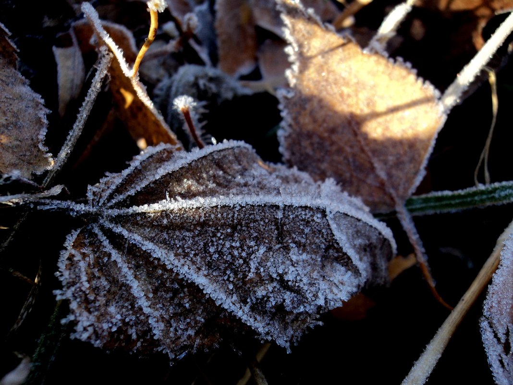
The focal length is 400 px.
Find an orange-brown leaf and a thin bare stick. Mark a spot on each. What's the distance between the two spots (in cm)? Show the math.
Orange-brown leaf: at (127, 84), depth ≈ 7.1 cm
Thin bare stick: at (81, 114), depth ≈ 6.7 cm
Gap in the image plane ≈ 0.9 cm
Depth gap = 7.1 - 6.7 = 0.4 cm
Distance = √(gap in the image plane² + depth gap²) = √(0.9² + 0.4²) = 1.0 cm
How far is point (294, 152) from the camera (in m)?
0.081
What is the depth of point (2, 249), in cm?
5.9
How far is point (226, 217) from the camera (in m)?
0.060
